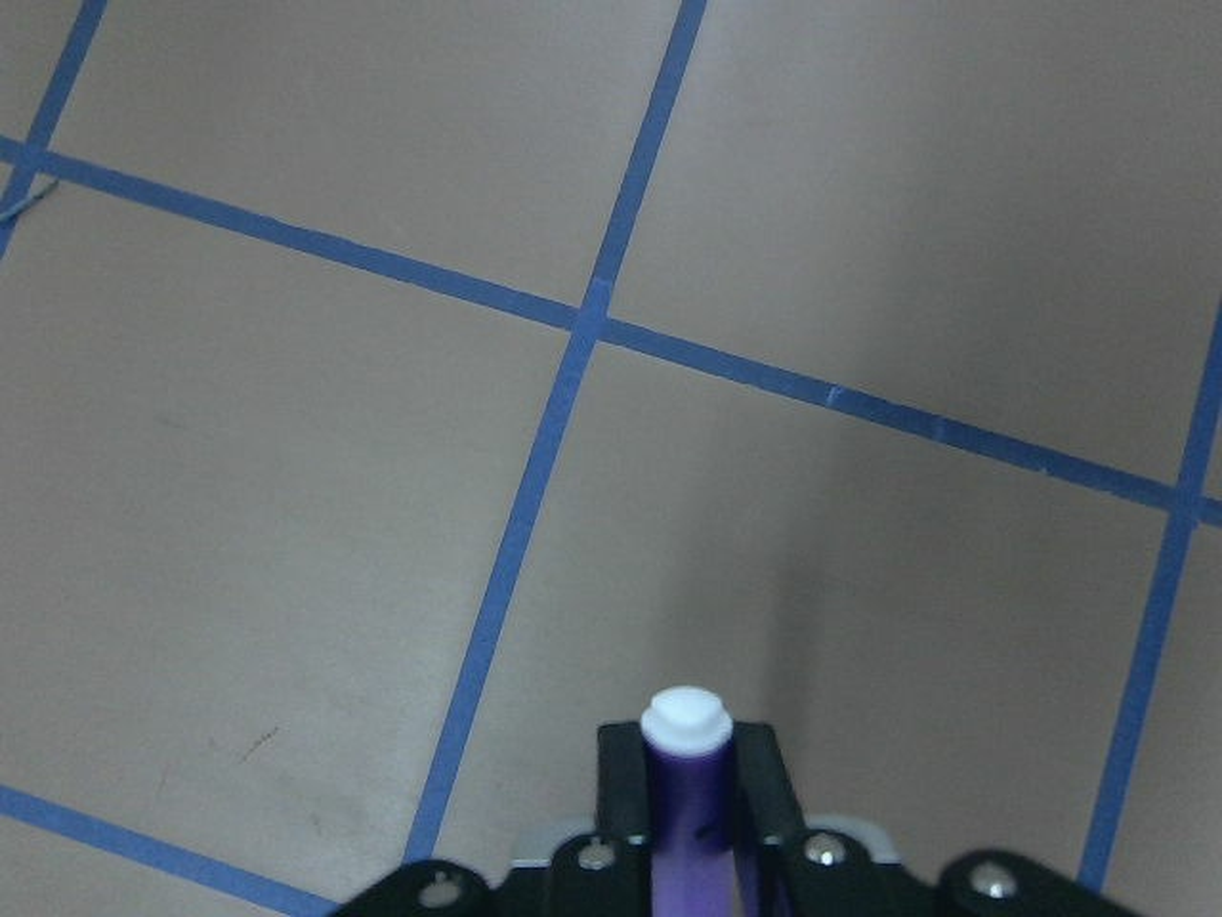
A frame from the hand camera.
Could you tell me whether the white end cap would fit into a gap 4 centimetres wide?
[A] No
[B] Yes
B
